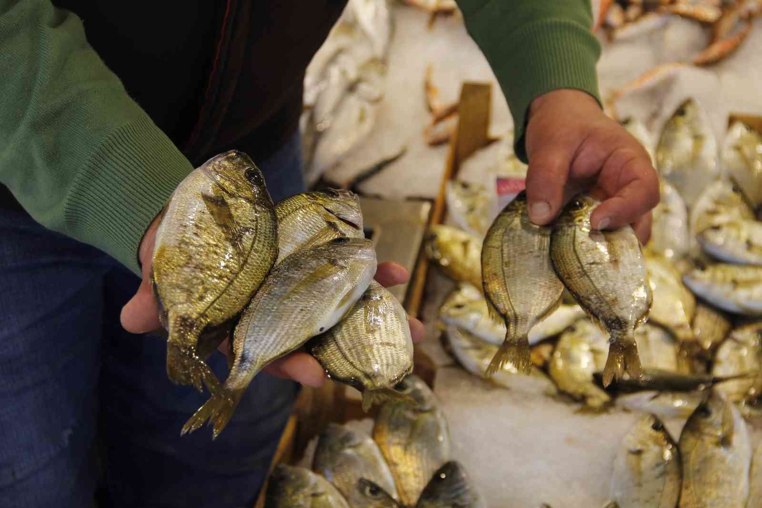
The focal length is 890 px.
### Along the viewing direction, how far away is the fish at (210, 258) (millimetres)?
about 612 mm

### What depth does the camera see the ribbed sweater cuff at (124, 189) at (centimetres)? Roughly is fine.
about 64 cm

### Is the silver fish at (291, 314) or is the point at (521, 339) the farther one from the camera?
the point at (521, 339)

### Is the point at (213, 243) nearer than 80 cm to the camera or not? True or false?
true

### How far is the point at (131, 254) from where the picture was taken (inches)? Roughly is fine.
about 25 in

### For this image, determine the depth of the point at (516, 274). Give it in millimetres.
about 768 mm

